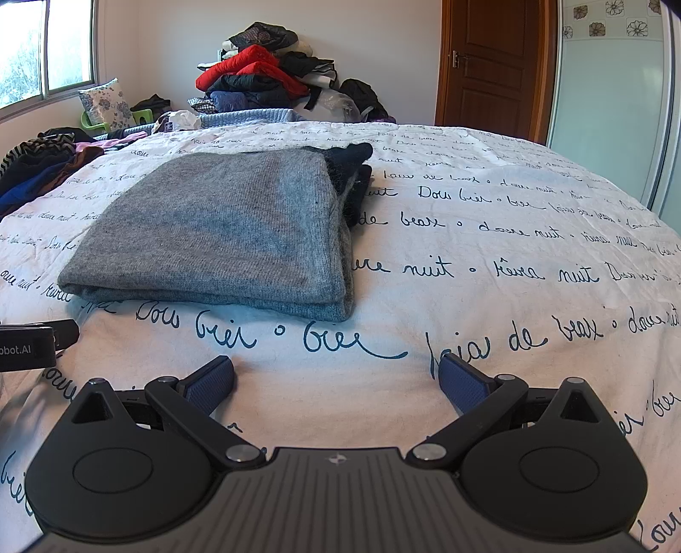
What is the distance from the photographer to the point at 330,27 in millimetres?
1842

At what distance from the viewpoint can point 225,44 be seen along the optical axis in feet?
5.456

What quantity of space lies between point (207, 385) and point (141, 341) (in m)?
0.071

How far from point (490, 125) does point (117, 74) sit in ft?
10.501

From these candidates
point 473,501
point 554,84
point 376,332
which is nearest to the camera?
point 473,501

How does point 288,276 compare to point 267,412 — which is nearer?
point 267,412

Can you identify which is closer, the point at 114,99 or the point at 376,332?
the point at 376,332

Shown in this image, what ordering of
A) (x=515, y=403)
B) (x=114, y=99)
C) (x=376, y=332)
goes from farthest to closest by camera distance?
1. (x=114, y=99)
2. (x=376, y=332)
3. (x=515, y=403)

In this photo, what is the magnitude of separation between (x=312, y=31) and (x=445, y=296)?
8.448 feet

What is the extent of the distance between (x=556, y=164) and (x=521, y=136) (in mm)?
2212

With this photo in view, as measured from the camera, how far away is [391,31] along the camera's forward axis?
1822 millimetres

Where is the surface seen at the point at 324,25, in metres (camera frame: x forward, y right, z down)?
(1.829, -0.096, -1.956)

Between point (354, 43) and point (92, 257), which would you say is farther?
point (354, 43)

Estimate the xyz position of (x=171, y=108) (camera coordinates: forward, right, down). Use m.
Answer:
(2.298, -1.512, -1.597)

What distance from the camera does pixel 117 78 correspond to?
1650mm

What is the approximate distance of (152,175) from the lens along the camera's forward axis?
0.249 m

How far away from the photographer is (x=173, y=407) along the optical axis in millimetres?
71

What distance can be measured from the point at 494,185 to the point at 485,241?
0.162 meters

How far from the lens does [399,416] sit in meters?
0.118

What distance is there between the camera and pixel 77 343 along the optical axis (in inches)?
5.55

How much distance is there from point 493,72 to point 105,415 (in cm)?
277.9

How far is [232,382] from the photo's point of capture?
5.13 inches

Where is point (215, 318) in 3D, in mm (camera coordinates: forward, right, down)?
(161, -65, 19)
